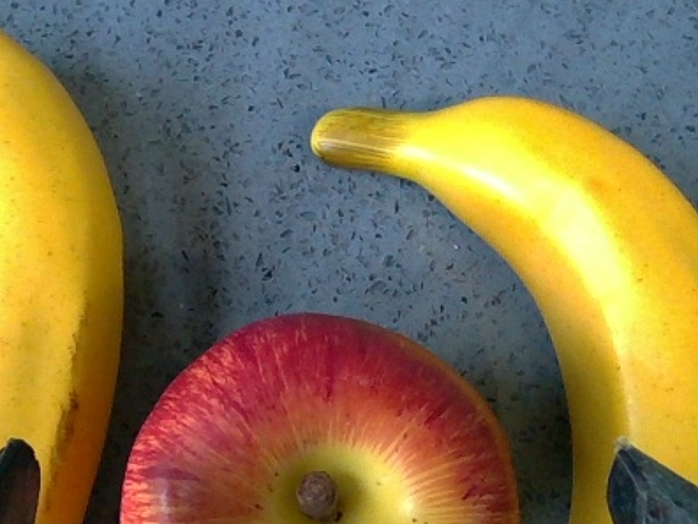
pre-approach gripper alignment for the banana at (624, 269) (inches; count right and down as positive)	+2.8, -0.1
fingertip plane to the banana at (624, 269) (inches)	2.3
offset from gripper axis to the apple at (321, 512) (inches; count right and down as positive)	+0.1, +0.5
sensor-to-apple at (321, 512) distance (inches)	4.4
